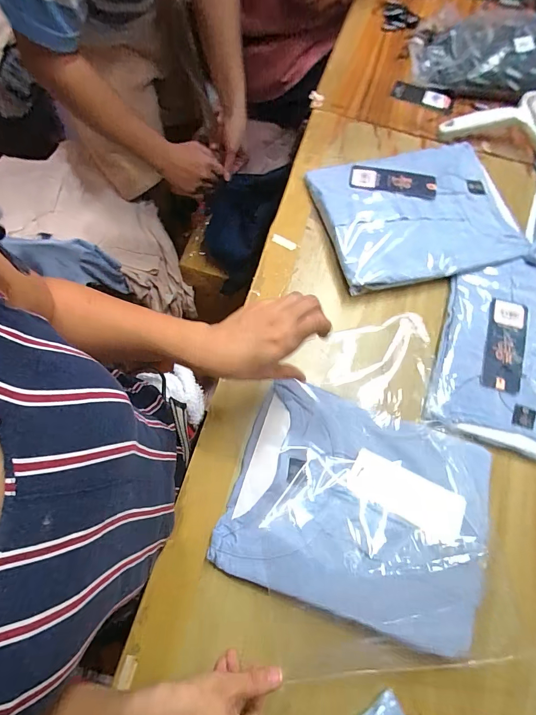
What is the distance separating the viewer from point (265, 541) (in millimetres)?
355

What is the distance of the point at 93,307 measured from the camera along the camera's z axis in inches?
13.11

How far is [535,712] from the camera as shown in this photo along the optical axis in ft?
1.11

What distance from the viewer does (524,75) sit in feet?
2.17

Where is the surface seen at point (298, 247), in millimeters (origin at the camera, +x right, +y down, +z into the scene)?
(40, -150, 518)

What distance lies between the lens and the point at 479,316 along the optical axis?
0.48 m

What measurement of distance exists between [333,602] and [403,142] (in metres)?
0.66

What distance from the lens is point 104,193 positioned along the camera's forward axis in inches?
37.86

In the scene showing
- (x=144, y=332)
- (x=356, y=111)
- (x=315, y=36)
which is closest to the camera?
(x=144, y=332)

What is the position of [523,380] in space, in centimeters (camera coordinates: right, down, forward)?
(30.6, 3.1, 45.5)

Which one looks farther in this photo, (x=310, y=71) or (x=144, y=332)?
(x=310, y=71)

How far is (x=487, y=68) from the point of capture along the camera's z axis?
2.153 feet

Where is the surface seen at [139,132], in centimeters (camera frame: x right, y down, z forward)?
(-25.2, -43.2, 71.6)

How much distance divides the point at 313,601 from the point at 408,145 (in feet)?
2.14

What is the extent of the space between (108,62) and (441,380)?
36.42 inches

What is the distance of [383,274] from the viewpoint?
0.49m

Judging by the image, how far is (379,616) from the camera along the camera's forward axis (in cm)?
31.8

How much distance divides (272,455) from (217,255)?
0.77 m

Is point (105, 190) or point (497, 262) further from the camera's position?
point (105, 190)

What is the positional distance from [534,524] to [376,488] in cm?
18.7

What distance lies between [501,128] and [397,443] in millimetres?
560

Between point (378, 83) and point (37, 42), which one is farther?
point (378, 83)

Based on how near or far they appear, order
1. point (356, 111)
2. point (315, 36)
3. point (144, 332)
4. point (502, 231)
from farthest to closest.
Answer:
point (315, 36)
point (356, 111)
point (502, 231)
point (144, 332)
